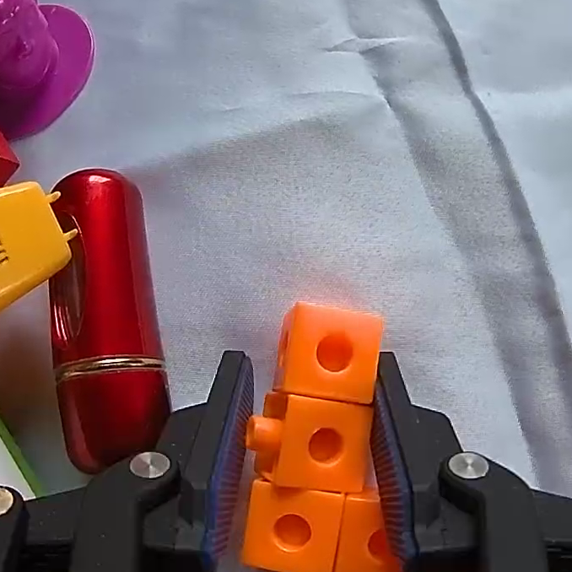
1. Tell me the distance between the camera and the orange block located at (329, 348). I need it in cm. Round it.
11 cm
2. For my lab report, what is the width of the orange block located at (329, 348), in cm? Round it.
2 cm
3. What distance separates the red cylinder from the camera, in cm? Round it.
10 cm
